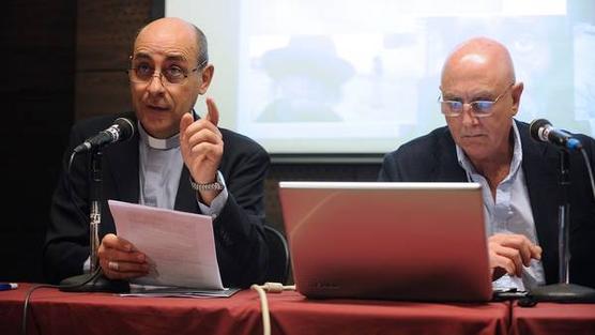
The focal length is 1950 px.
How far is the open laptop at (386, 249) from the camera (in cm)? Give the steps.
Edge pixels: (287, 238), (486, 238)
True size ≈ 33.9 cm
Apparent size = 486 − 287 = 199 px
Distance from the camera = focal length × true size / apparent size = 1950 × 33.9 / 199 = 332.2 cm
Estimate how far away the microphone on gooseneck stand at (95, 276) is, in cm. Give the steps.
Edge pixels: (119, 117), (109, 291)
True size ≈ 32.0 cm
Apparent size = √((119 − 109)² + (291 − 117)²) = 174 px
Distance from the camera = focal length × true size / apparent size = 1950 × 32.0 / 174 = 358.6 cm
